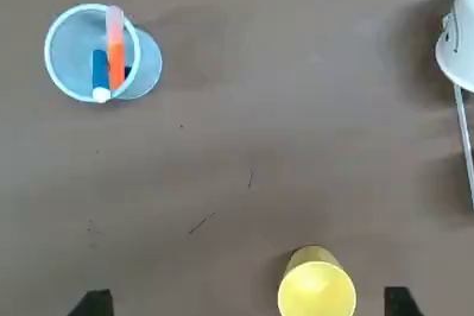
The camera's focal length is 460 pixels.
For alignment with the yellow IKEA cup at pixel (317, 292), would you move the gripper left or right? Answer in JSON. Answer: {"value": "right"}
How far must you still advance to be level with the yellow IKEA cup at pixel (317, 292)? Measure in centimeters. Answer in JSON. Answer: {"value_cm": 31.7}
